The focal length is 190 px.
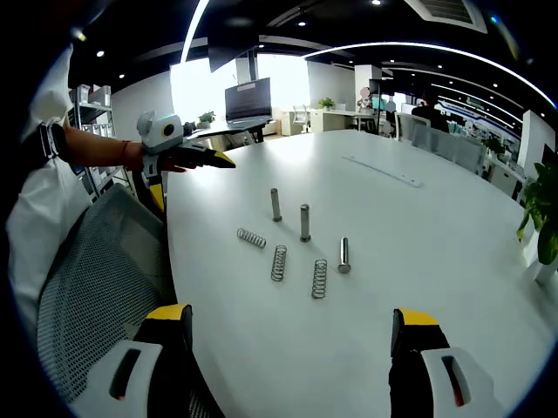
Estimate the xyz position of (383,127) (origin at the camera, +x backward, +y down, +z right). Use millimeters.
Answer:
(-3445, -2199, 2199)

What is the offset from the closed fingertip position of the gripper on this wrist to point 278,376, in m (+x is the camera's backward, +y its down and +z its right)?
(-0.003, 0.082, -0.013)

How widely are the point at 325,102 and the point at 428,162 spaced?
4153mm

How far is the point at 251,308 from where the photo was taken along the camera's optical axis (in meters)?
0.192

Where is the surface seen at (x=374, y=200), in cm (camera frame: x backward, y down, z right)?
(-36.0, -4.7, 18.3)

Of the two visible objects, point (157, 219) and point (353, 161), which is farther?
point (353, 161)

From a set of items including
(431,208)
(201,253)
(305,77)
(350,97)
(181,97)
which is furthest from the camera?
(350,97)

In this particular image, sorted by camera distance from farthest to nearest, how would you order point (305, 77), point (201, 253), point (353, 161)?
point (305, 77) > point (353, 161) > point (201, 253)

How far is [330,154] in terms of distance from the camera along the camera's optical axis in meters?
0.626

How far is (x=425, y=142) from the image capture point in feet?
2.524

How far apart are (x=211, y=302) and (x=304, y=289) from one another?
0.116 metres

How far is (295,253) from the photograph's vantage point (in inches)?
10.14

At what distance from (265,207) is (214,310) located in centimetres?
22.3

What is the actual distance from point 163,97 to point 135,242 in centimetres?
420.6

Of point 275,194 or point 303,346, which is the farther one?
point 275,194

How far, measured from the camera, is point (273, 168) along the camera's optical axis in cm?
53.8

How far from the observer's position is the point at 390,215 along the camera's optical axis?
0.315 m

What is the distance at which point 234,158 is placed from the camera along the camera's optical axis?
675mm

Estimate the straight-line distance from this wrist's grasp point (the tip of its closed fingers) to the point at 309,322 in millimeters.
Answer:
69

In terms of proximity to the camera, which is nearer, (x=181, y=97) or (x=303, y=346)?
(x=303, y=346)

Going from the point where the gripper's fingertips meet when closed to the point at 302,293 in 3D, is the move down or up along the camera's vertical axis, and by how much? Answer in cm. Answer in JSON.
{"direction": "down", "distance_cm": 2.1}

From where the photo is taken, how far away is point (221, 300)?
0.659 feet

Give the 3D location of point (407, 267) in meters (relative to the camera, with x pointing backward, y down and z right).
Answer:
(-0.215, 0.063, 0.168)

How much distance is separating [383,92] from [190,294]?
418.5 cm

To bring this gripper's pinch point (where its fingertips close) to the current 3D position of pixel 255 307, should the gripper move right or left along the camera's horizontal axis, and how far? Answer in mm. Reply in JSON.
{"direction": "left", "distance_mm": 40}

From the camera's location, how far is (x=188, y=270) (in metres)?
0.239

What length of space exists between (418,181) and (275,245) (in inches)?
18.10
